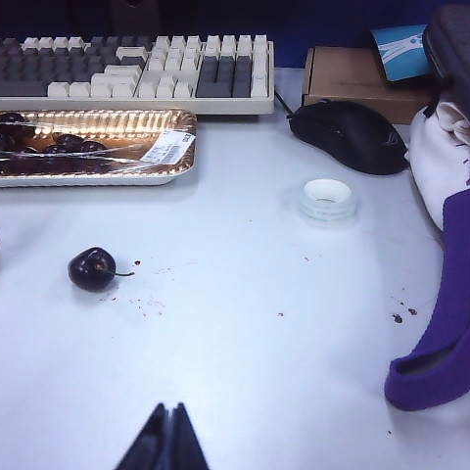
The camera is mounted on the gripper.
How much approach distance remains between the fingertips and the mouse?
Approx. 34.0 cm.
In this wrist-cam shot, is the mouse right of the fingers? (yes/no)
Yes.
